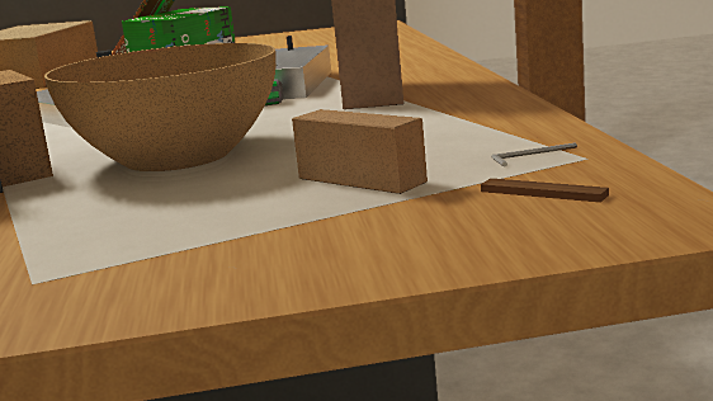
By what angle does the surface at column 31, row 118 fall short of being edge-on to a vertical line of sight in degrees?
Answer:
Approximately 0 degrees.
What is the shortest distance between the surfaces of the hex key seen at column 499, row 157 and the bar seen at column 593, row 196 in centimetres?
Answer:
Approximately 4.0 centimetres.
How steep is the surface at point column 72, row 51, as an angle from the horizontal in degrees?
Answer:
Approximately 90 degrees.
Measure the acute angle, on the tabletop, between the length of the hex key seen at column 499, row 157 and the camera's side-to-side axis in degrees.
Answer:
Approximately 11 degrees.
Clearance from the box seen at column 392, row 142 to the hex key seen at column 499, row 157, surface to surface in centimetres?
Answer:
Approximately 5.3 centimetres.
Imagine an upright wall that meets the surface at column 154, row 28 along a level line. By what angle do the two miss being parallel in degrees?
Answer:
Approximately 0 degrees.
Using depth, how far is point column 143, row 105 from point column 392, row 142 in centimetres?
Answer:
Approximately 17.4 centimetres.
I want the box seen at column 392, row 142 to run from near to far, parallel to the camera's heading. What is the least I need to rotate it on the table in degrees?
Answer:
Approximately 47 degrees.
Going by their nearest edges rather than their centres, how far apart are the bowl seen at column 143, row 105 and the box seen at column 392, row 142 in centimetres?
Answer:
Approximately 5.7 centimetres.
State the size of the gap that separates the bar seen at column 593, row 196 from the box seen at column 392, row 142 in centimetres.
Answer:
Approximately 4.1 centimetres.
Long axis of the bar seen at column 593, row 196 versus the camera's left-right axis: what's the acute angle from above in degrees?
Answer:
Approximately 34 degrees.
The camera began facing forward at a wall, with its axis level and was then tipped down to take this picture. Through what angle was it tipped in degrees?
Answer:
Approximately 17 degrees.
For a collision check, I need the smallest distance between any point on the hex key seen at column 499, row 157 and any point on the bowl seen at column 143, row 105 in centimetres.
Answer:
Approximately 17.0 centimetres.
